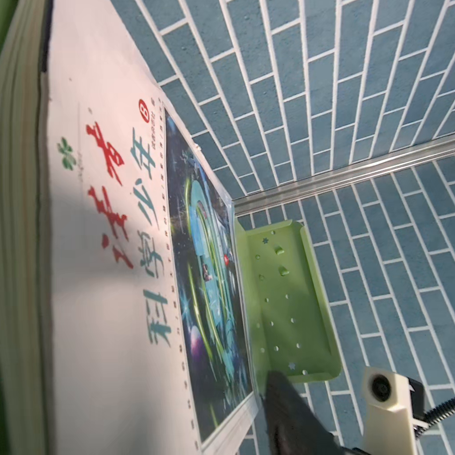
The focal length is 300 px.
1. How far past the fingertips, in the pointing direction, is the white sci-fi-picture book at (109, 199)? Give it in centimetres. A rough figure will do. Answer in JSON.
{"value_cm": 3}
2. Relative to where the hand is now, is the white sci-fi-picture book at (109, 199) left or right? Answer in JSON.
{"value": "left"}
3. In the end effector frame, what up/down move lines me up with the white sci-fi-picture book at (109, 199)? Give it in centimetres. A rough figure will do. Answer in JSON. Count up as positive.
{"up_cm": 5}
